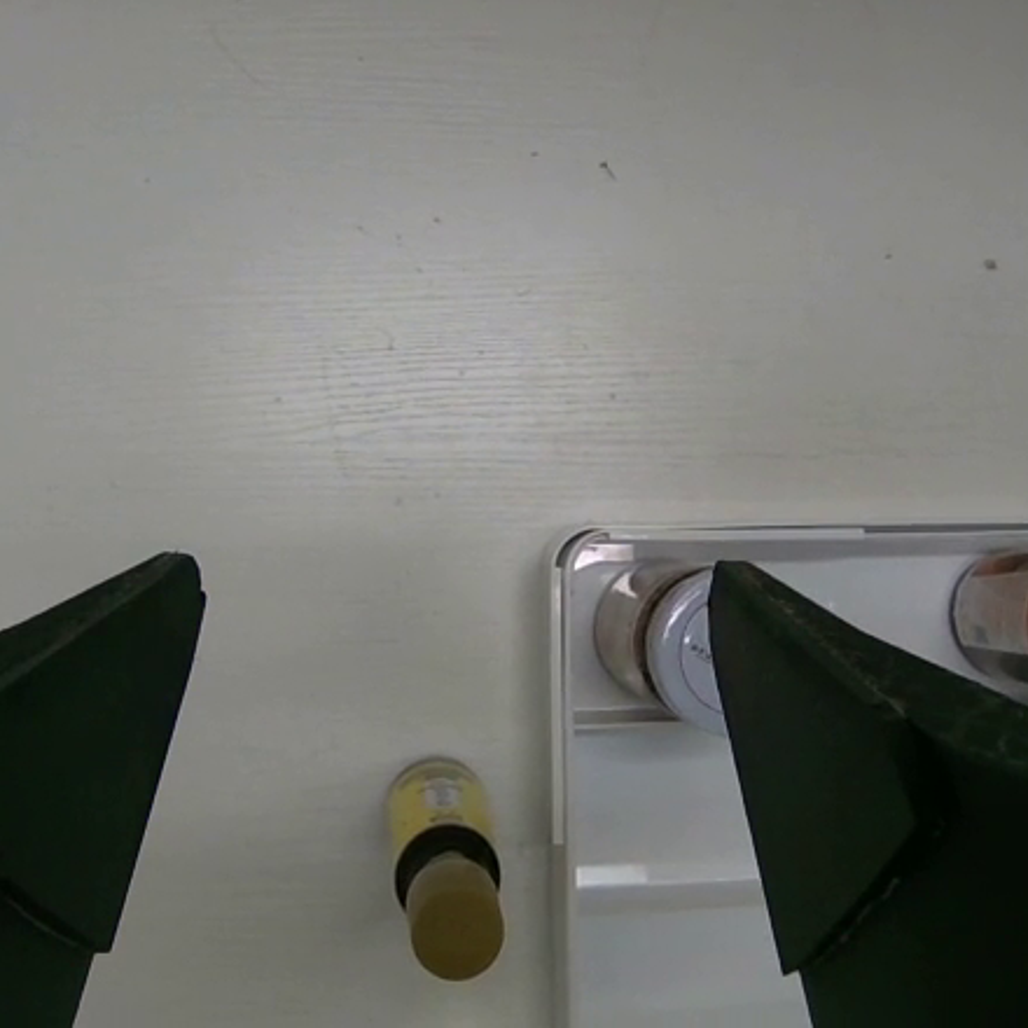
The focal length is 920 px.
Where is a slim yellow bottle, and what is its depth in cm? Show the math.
Pixel: (435, 804)
Edge pixels: (396, 874), (499, 864)
Apparent size = sqrt((499 - 396)**2 + (874 - 864)**2) = 103 px
True size ~ 3.5 cm
Distance from the camera = focal length * true size / apparent size = 920 * 3.5 / 103 = 31.3 cm
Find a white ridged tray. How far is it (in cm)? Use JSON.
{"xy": [657, 905], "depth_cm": 41.6}
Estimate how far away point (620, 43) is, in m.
0.462
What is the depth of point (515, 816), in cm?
42.0
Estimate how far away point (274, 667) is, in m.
0.416
